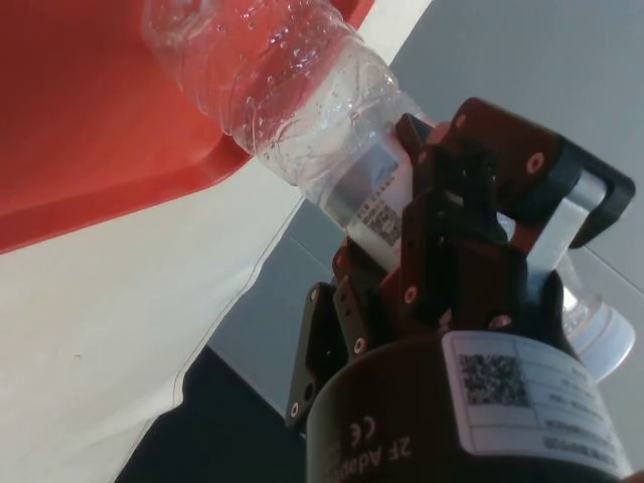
### Give an estimate of the distance between the spot at pixel (187, 422) and the spot at pixel (619, 162). (Unit: meters) Digits only.
1.067

### Give an estimate of the distance between the spot at pixel (318, 36) and the spot at pixel (197, 253). (Unit: meters) Digits only.
0.325

### Give an estimate of the distance between the spot at pixel (72, 305) and the spot at pixel (59, 398). (Unit: meters) Digits only.
0.140

### Range to the spot at pixel (72, 305) (meters)? Digits only.
0.395

### Compared with the spot at pixel (617, 139), is the spot at pixel (187, 422) closer to the camera?
no

### nearer the camera? the spot at pixel (59, 398) or the spot at pixel (318, 36)
spot at pixel (318, 36)

